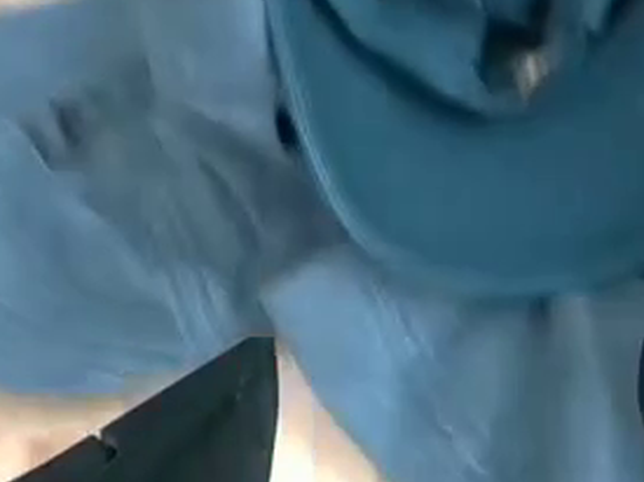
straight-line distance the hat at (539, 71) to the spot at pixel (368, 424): 14 cm
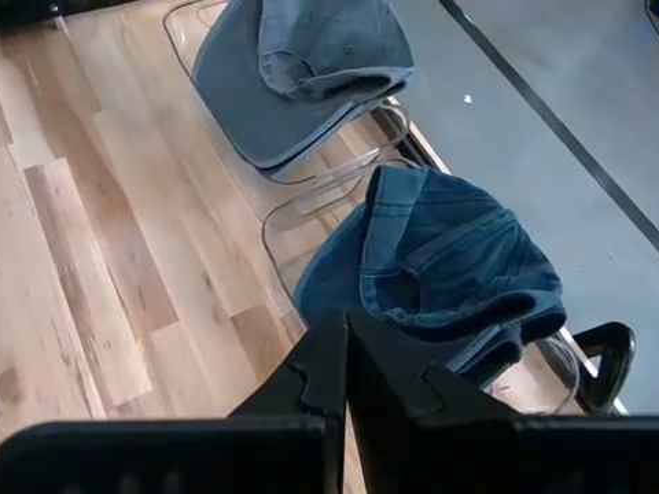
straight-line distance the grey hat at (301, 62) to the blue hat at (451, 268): 29 cm
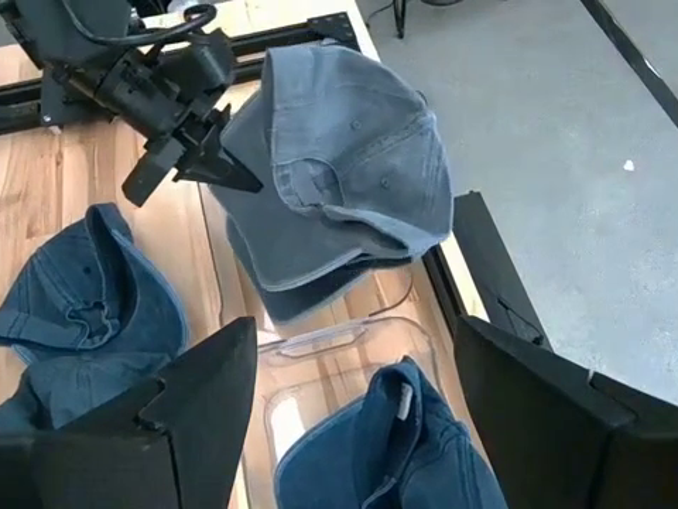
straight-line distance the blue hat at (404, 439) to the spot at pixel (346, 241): 17 cm
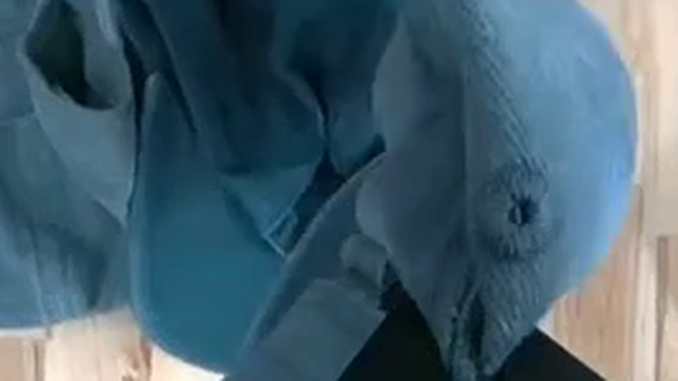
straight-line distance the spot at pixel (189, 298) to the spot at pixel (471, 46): 26 cm
